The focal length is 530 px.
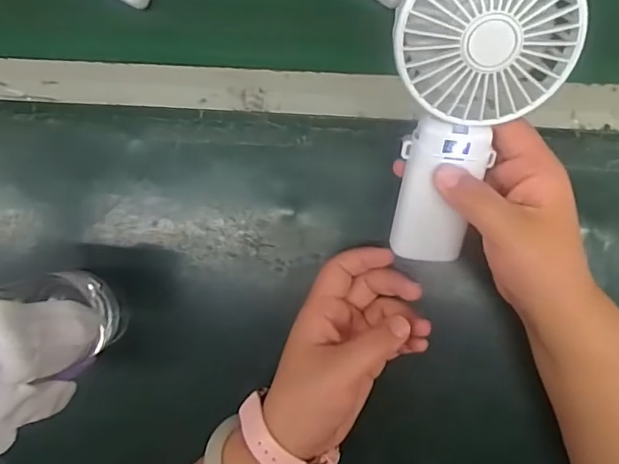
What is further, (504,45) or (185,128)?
(185,128)

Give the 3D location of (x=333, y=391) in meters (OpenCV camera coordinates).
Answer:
(0.014, 0.092, 0.312)

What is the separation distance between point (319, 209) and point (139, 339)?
162 millimetres

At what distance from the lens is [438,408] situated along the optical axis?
0.374 meters

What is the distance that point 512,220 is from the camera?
269 millimetres

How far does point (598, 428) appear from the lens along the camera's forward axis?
11.73 inches

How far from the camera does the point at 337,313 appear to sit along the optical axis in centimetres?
33.8

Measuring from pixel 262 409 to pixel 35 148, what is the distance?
0.799ft

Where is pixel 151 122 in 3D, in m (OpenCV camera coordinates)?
(-0.110, -0.078, 0.378)

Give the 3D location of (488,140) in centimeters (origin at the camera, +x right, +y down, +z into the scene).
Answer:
(9.8, -5.0, 28.4)

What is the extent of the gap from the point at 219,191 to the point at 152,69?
0.099m

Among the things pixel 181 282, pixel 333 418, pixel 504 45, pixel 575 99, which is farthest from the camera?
pixel 181 282

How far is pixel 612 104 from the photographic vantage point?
1.166 ft

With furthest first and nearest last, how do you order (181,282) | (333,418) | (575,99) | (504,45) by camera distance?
(181,282), (575,99), (333,418), (504,45)

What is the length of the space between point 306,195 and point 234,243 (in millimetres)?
62

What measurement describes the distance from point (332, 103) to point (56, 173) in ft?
0.670

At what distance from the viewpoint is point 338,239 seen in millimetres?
373

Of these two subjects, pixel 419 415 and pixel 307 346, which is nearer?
pixel 307 346

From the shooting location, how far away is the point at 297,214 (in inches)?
14.65

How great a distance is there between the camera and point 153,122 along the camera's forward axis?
0.378 m

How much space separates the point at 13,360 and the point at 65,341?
0.028 metres

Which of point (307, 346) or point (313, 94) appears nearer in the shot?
point (307, 346)

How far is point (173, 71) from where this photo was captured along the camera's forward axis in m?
0.379
